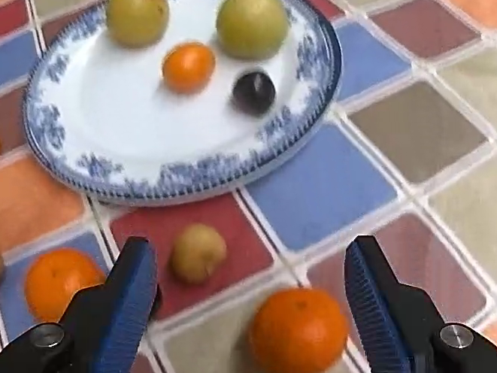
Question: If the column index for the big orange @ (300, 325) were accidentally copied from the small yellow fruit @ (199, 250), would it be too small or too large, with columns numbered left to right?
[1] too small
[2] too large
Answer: 1

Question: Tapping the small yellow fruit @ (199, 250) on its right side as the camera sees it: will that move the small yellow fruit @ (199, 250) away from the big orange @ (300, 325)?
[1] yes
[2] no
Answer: 1

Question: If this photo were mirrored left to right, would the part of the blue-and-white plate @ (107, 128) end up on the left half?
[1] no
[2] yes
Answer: 1

